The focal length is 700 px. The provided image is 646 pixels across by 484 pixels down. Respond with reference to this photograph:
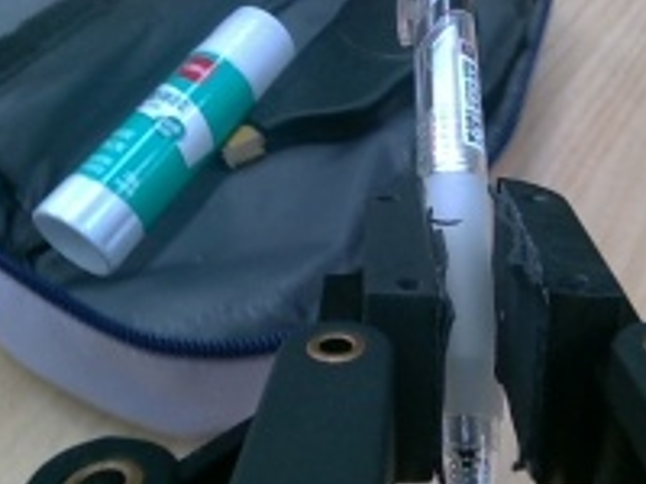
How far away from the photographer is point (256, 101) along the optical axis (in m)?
0.225

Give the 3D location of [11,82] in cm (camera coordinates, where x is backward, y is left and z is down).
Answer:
(-20.4, 8.6, -4.5)

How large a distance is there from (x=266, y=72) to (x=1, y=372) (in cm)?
11.5

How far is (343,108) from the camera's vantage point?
220mm

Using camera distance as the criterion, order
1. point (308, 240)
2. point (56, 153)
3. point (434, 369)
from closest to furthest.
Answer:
point (434, 369), point (308, 240), point (56, 153)

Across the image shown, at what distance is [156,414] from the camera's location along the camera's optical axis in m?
0.170

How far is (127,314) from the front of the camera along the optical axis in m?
0.185

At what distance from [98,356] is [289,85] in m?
0.110

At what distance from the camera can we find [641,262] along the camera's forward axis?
0.204 meters

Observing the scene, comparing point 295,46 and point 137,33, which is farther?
point 295,46

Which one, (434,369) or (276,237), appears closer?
(434,369)

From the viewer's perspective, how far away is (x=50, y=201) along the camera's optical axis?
0.611 feet

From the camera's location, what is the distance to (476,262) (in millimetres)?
99

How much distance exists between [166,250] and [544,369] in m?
0.144

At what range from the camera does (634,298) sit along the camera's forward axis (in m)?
0.197

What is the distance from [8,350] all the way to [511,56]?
0.174m

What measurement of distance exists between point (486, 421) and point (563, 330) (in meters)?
0.023

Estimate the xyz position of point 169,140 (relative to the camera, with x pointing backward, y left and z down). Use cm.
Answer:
(-20.2, 4.3, -2.9)

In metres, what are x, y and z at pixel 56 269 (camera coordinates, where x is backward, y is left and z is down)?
(-0.199, 0.072, 0.007)

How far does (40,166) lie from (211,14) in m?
0.081

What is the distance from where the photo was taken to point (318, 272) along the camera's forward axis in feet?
0.607

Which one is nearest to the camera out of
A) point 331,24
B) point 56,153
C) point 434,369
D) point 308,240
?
point 434,369

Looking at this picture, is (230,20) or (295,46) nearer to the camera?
(230,20)
